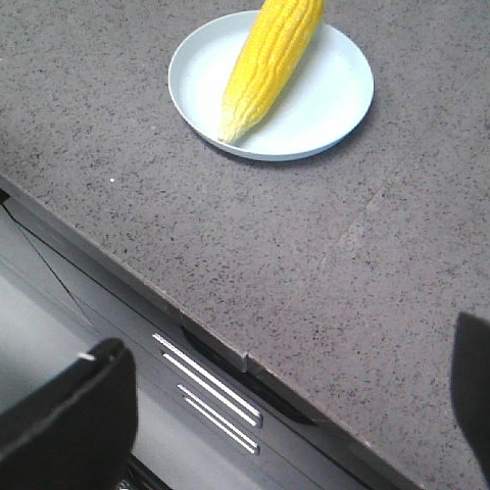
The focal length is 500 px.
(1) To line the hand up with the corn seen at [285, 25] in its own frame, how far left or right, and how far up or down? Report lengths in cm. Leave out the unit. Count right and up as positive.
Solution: -0.8, +8.6
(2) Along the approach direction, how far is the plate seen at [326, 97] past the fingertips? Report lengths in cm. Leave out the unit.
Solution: 38.3
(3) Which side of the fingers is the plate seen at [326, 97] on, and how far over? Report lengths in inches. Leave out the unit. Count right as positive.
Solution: +1.2
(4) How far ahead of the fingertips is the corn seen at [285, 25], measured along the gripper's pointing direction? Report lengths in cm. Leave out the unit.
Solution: 37.2
